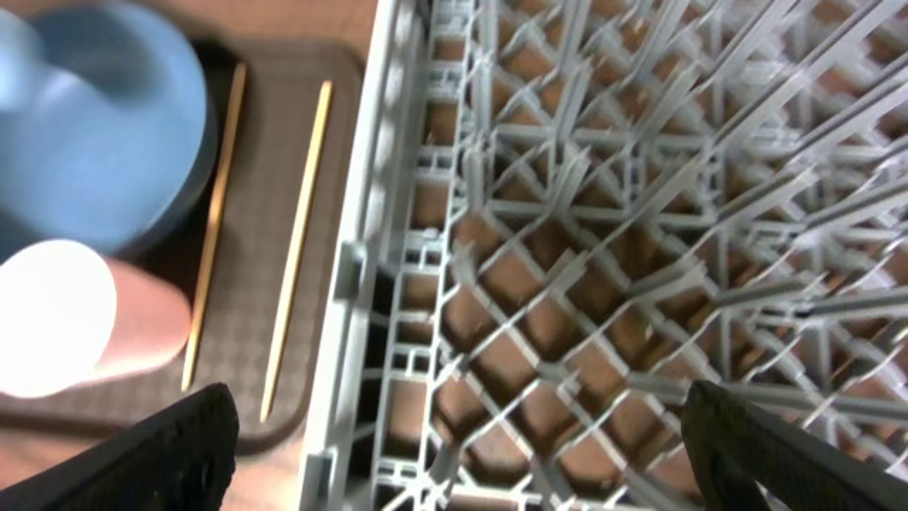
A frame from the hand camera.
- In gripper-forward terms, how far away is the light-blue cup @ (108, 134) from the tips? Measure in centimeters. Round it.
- 28 centimeters more.
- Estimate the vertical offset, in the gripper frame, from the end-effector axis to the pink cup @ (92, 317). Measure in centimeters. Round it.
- You'd move 5 centimeters down.
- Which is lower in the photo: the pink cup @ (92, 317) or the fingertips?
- The fingertips are lower in the photo.
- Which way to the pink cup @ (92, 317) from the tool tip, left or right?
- Hmm, left.
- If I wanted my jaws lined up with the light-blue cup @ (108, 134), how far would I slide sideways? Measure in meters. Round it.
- 0.26 meters to the left, more or less.
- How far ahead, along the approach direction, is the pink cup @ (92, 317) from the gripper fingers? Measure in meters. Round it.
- Roughly 0.12 meters.
